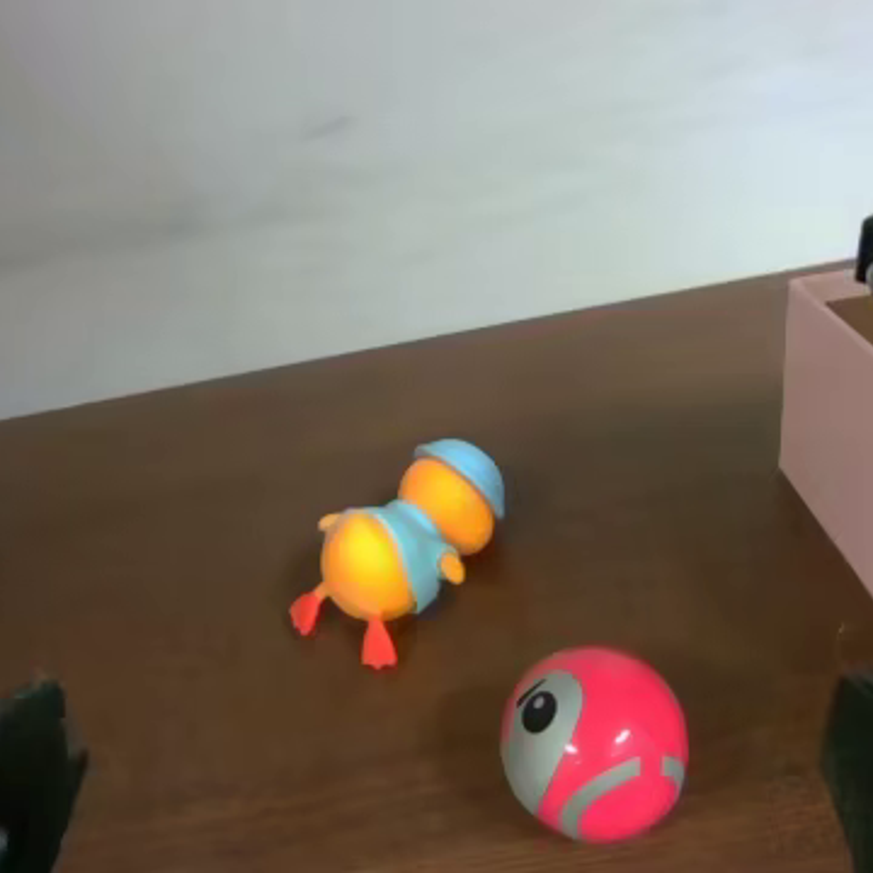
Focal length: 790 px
Using the orange-and-blue duck toy as the anchor, say whether the ball is right or left of it in the image.
Right.
If the ball were pushed to the orange-and-blue duck toy, would it move closer to the viewer or farther from the viewer?
Farther.
Looking at the photo, should the gripper move up or down to decrease its distance from the ball?
Down.
Toward the orange-and-blue duck toy, does the ball need to move up or down in the image?
Up.
